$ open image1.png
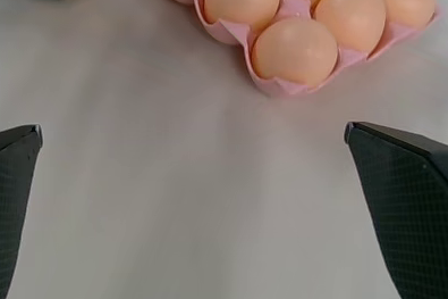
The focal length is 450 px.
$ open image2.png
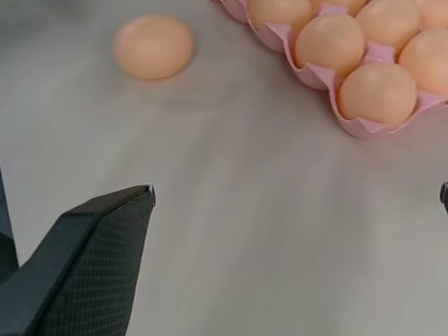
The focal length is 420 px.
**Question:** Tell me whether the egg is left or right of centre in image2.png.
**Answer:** Left

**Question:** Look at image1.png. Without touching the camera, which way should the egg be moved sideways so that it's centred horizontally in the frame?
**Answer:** Left

